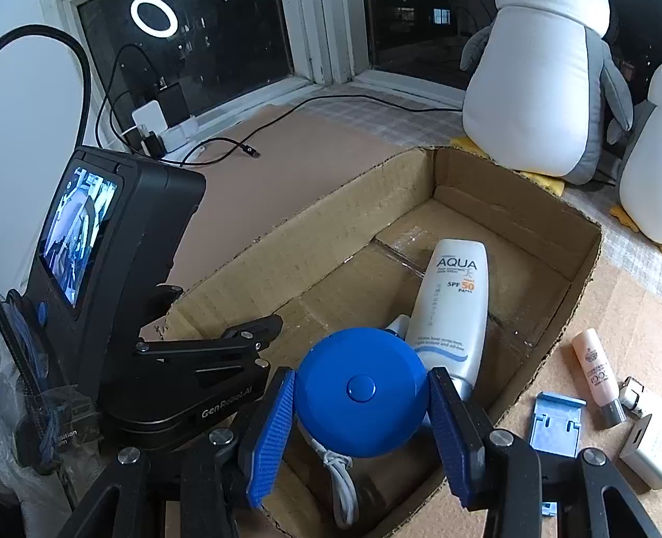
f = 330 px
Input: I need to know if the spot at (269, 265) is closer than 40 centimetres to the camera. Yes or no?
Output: Yes
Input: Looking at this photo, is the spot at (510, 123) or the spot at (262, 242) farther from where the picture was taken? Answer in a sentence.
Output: For the spot at (510, 123) versus the spot at (262, 242), the deeper object is the spot at (510, 123).
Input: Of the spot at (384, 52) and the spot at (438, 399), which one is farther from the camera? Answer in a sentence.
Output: Of the spot at (438, 399) and the spot at (384, 52), the one sitting further away is the spot at (384, 52).
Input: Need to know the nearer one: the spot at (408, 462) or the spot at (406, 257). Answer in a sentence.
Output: Of the spot at (408, 462) and the spot at (406, 257), the lower depth value goes to the spot at (408, 462).
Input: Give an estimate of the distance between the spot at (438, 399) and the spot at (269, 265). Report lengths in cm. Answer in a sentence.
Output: In the real scene, the spot at (438, 399) and the spot at (269, 265) are separated by 15.2 centimetres, point to point.
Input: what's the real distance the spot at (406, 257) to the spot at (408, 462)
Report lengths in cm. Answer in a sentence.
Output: The estimated distance from the spot at (408, 462) to the spot at (406, 257) is 15.2 centimetres.
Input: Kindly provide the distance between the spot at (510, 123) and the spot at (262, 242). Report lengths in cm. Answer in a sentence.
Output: In the real scene, the spot at (510, 123) and the spot at (262, 242) are separated by 27.7 centimetres, point to point.
